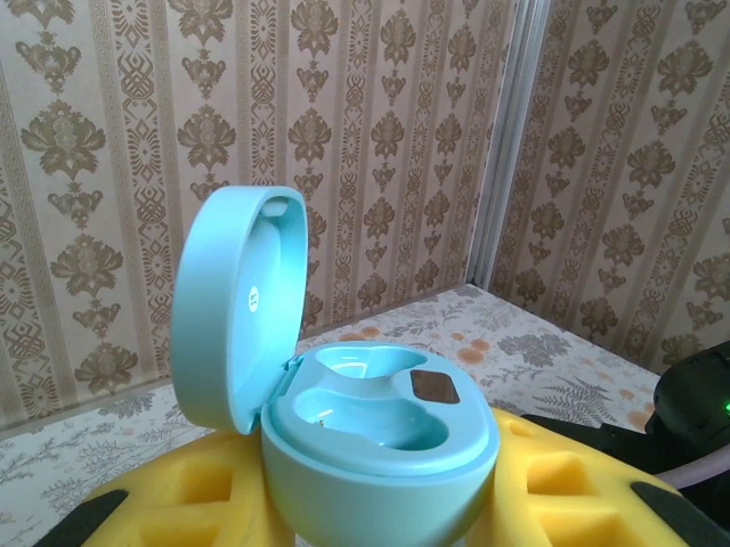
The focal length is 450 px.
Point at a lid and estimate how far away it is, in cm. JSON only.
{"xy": [236, 219], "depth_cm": 5.9}
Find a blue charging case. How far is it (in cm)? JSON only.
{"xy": [363, 445], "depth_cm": 6.1}
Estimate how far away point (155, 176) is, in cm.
49.9
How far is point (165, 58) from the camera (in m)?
0.46
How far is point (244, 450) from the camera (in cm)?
7.1
